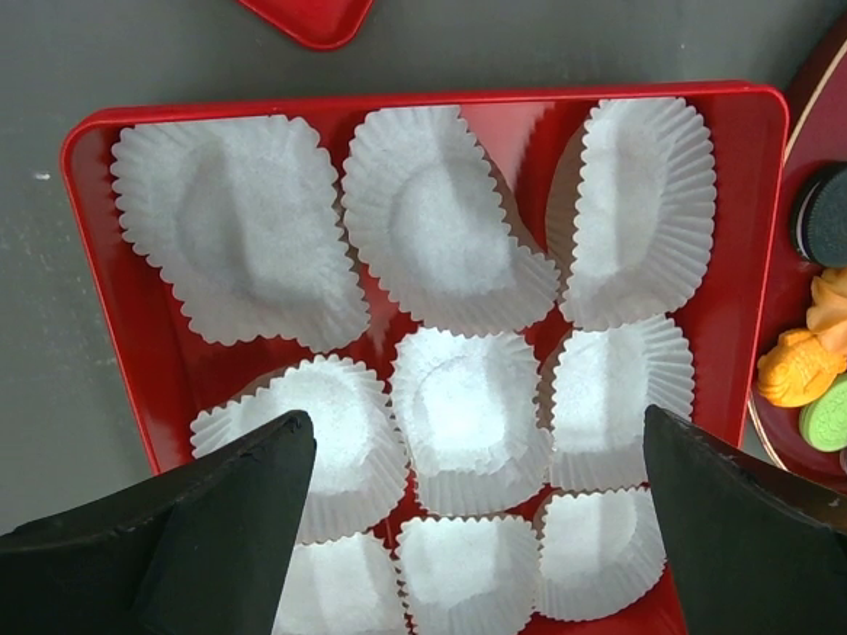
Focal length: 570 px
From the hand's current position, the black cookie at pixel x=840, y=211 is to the right.
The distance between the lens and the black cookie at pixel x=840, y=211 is 24.5 cm.
